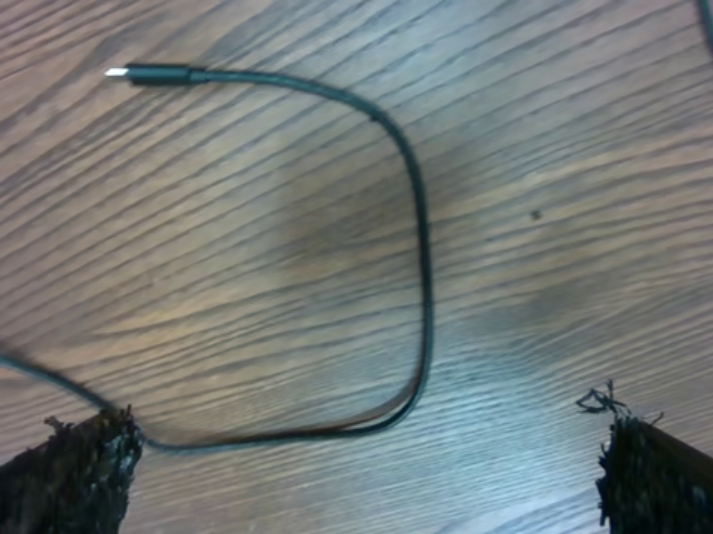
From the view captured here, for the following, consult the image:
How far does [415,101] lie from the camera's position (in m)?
0.205

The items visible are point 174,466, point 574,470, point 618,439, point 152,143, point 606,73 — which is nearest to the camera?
point 618,439

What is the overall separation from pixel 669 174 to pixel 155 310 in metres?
0.246

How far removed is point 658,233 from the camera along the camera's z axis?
20.8 cm

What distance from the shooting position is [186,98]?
214 millimetres

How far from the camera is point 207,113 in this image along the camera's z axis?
0.215 metres

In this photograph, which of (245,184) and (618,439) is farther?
(245,184)

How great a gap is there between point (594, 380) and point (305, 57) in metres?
0.201

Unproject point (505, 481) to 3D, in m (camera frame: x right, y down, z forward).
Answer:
(0.078, 0.111, 0.246)

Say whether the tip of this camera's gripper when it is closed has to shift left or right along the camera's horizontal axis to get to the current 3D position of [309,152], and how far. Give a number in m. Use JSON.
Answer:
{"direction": "left", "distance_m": 0.024}

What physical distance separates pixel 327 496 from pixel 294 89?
0.206m

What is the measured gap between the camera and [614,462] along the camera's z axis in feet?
0.303

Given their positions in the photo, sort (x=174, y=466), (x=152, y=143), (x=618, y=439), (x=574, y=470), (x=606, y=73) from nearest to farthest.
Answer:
(x=618, y=439)
(x=606, y=73)
(x=152, y=143)
(x=574, y=470)
(x=174, y=466)

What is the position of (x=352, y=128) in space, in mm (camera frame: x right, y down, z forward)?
(-1, -61, 210)

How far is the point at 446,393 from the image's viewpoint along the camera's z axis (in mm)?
237

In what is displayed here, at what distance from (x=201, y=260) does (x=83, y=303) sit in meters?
0.066

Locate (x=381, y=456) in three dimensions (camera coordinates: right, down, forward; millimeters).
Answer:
(13, 98, 249)

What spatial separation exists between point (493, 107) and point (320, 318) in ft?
0.406

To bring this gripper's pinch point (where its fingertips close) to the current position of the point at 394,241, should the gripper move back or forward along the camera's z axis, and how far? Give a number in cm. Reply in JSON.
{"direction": "forward", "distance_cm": 12.6}

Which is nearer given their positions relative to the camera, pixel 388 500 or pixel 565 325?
pixel 565 325

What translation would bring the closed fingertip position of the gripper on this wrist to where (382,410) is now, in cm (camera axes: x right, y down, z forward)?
(1.0, 3.8, 14.8)

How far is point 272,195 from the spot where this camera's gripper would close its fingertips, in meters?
0.149

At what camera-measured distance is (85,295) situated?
242 millimetres

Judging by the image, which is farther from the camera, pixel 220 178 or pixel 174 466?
pixel 174 466

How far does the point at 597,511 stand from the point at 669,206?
16.0 centimetres

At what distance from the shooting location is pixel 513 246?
0.710 ft

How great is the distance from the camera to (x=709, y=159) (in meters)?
0.199
